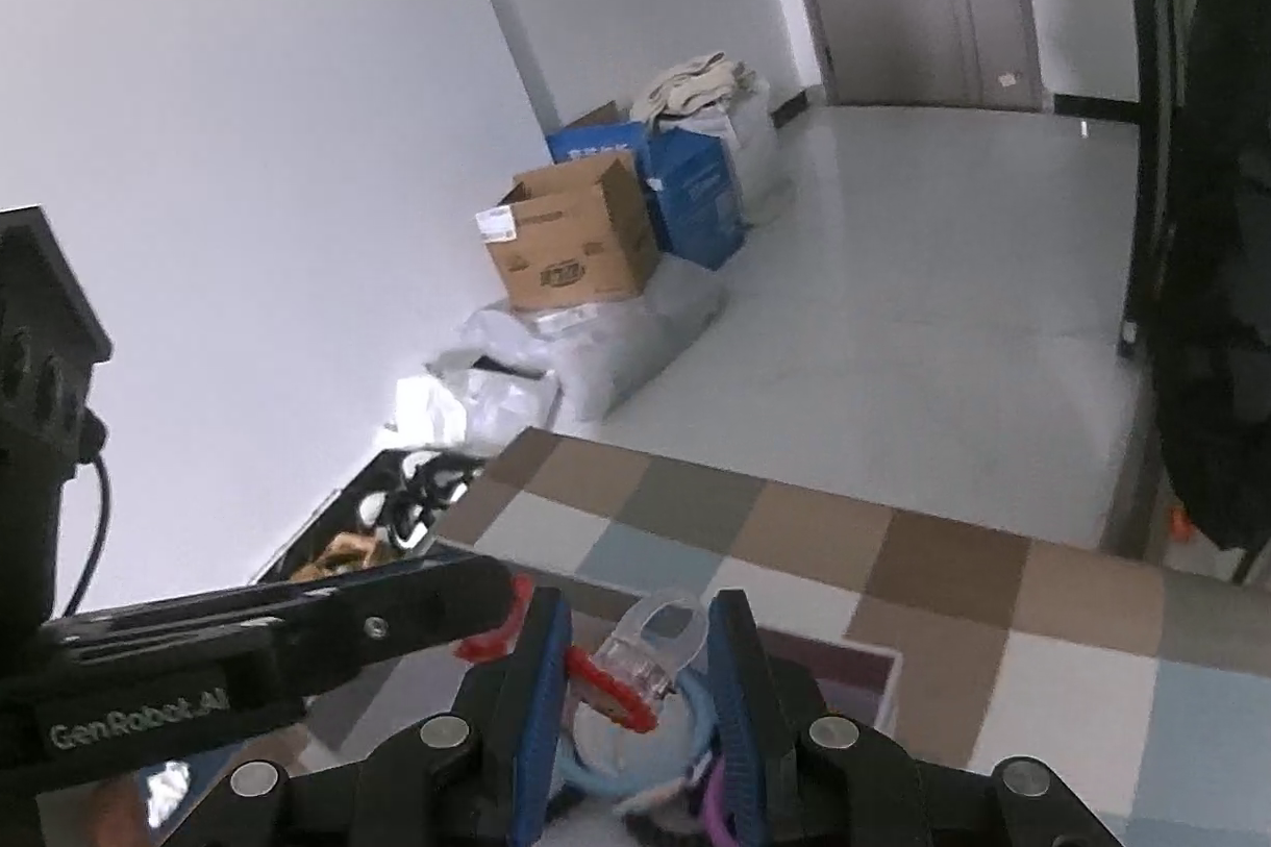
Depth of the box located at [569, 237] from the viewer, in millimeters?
Around 1061 millimeters.

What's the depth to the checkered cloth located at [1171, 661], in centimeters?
That's 16.6 centimeters.

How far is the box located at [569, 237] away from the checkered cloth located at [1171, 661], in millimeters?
That's roughly 1044 millimeters.

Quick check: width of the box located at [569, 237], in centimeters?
Somewhere near 29.3 centimeters.

